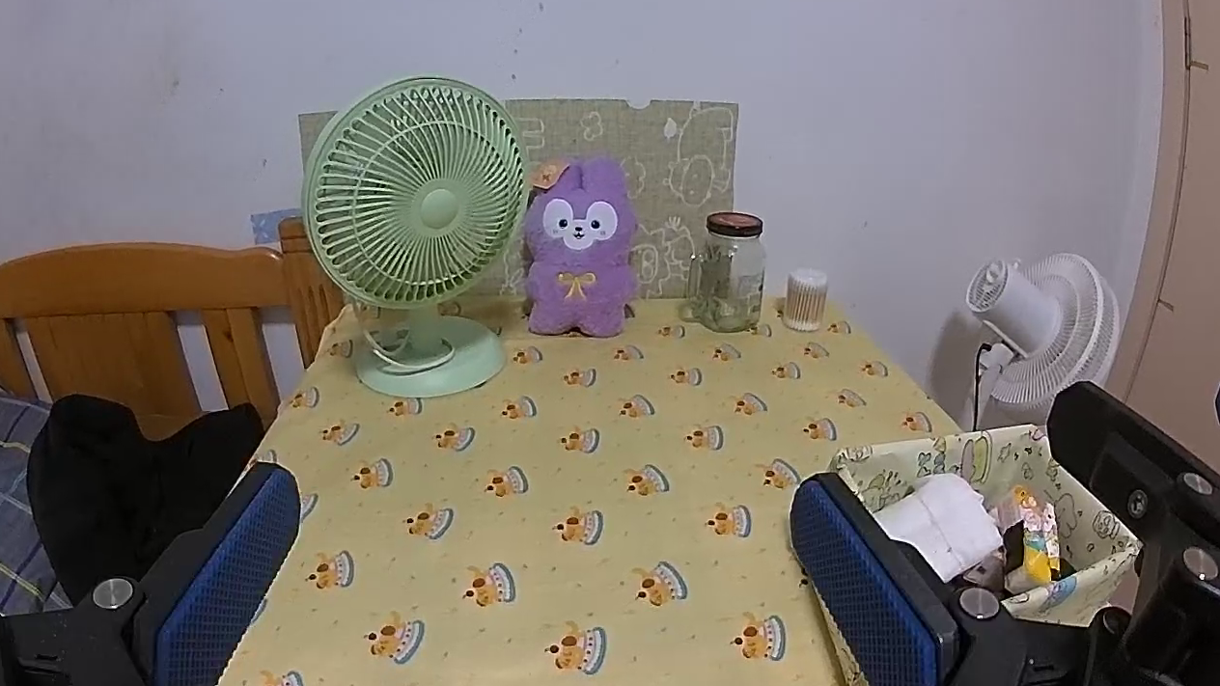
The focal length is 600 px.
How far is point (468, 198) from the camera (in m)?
0.523
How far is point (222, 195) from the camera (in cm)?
75.9
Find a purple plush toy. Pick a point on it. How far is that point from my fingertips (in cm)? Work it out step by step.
Where the fingertips would meet: pixel (540, 453), depth ≈ 13.1 cm
Purple plush toy: pixel (580, 227), depth ≈ 71.4 cm
Ahead = object depth - fingertip depth = 71.4 - 13.1 = 58.3 cm
Right of the fingertips ≈ 4.8 cm
Down from the fingertips ≈ -12.1 cm
Total distance = sqrt(ahead^2 + right^2 + down^2) = sqrt(58.3^2 + 4.8^2 + (-12.1)^2) = 59.7 cm
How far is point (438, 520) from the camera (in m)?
0.439
